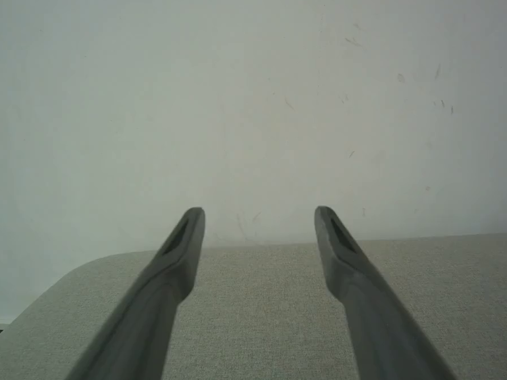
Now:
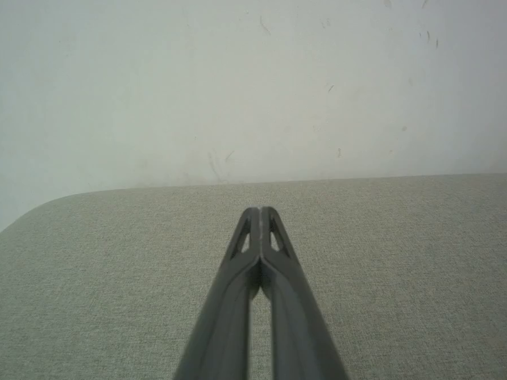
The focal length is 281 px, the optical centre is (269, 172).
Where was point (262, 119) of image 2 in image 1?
[287, 182]
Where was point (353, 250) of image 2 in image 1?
hidden
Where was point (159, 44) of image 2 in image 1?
[196, 119]
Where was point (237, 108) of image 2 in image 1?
[264, 173]
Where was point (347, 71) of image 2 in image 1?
[367, 137]
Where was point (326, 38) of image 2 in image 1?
[345, 109]
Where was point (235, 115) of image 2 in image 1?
[262, 178]
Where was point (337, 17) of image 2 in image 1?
[354, 91]
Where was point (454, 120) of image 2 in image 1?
[479, 178]
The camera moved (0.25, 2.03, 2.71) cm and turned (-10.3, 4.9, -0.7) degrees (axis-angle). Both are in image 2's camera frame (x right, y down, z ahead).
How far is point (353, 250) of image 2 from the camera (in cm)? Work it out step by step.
Match in image 1: hidden, so can't triangulate
Depth by eye ≈ 28.7 cm
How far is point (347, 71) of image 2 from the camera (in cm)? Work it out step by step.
Match in image 1: (367, 137)
Lens distortion: small
Corrected for the turn = (367, 137) rotated by (10.3, -4.9, 0.7) degrees = (345, 87)
Parallax in y = 87 − 71 = 16 px
Pixels from centre = 87 − 172 = -85 px
Depth = (focal length × move down − pixels from centre × move ahead) ÷ parallax = (281 × 2.03 − (-85) × 2.71) ÷ 16 = (570.43 − (-230.35)) ÷ 16 = 800.78 ÷ 16 = 50.0 cm
